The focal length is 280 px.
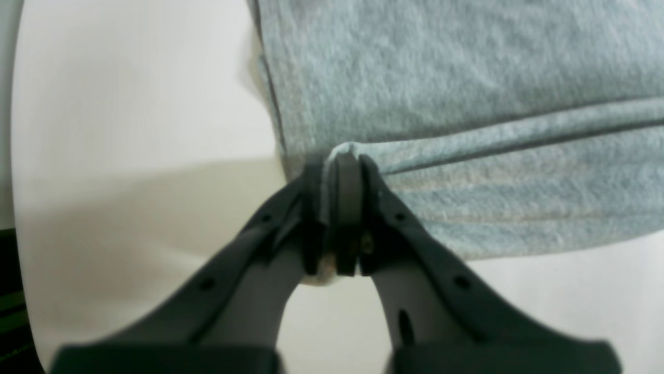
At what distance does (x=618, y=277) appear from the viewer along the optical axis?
162mm

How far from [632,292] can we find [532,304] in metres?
0.06

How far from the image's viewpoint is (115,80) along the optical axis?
0.22 meters

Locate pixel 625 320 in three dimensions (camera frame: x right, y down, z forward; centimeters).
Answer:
(16.9, 7.7, 16.2)

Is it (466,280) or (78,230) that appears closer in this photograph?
(466,280)

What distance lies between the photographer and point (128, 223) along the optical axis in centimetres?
22.1

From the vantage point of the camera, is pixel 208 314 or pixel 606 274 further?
pixel 606 274

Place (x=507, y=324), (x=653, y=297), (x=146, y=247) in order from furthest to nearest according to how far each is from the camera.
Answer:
(x=146, y=247), (x=653, y=297), (x=507, y=324)

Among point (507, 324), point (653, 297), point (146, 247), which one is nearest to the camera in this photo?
point (507, 324)

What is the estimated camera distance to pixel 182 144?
8.32 inches

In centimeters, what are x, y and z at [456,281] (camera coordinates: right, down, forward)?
(2.7, 2.1, 6.4)

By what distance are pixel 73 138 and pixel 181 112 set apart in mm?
102

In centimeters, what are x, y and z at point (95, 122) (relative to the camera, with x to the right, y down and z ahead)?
(-19.4, -5.4, 22.3)

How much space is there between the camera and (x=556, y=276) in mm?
167

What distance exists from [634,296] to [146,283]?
32.9 centimetres

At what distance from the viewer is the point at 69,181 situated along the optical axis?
0.23 m

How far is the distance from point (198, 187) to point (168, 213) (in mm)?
34

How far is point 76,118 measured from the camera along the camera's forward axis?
0.23m

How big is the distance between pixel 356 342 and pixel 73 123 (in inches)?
10.97

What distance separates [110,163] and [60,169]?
0.05 meters

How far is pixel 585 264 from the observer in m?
0.16

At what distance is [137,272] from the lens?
8.72 inches
